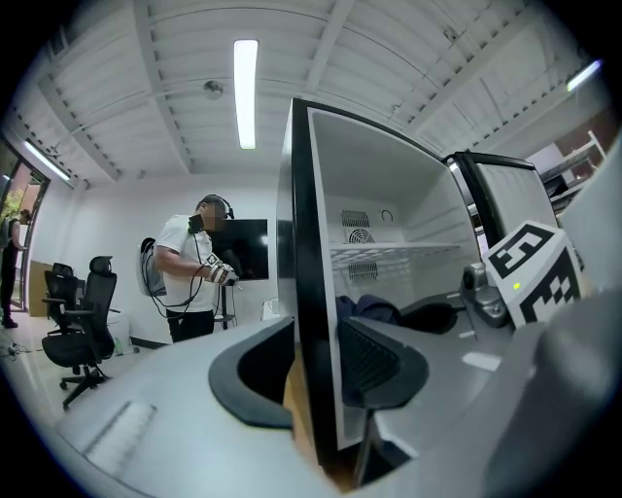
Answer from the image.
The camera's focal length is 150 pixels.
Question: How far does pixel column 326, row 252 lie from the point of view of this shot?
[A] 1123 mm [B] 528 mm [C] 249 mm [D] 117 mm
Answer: D

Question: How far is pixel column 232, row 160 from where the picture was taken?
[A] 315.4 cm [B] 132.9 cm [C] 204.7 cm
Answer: C

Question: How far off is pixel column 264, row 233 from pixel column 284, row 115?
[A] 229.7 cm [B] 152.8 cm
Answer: B

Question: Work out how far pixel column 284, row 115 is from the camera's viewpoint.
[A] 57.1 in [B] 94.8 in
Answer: A

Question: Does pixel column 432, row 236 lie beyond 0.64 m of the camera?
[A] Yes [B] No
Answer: B

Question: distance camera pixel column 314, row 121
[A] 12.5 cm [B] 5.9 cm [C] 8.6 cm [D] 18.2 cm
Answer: D

